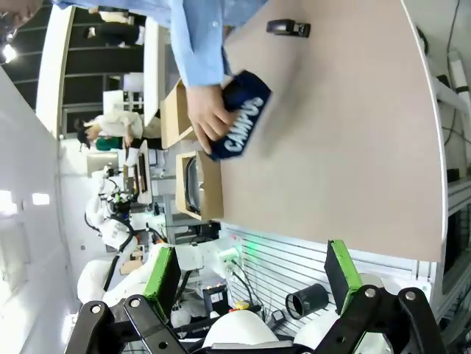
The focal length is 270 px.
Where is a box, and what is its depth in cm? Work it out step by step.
Position in the image: (208, 169)
Edge pixels: (196, 151), (200, 219)
Size in the image = √((200 - 196)² + (219 - 151)²) = 68 px
Physical size ≈ 24.3 cm
Distance from the camera = focal length × physical size / size in the image = 270 × 24.3 / 68 = 96.5 cm
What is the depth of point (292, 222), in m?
0.61
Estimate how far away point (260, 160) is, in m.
0.71
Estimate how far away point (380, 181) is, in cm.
39.0
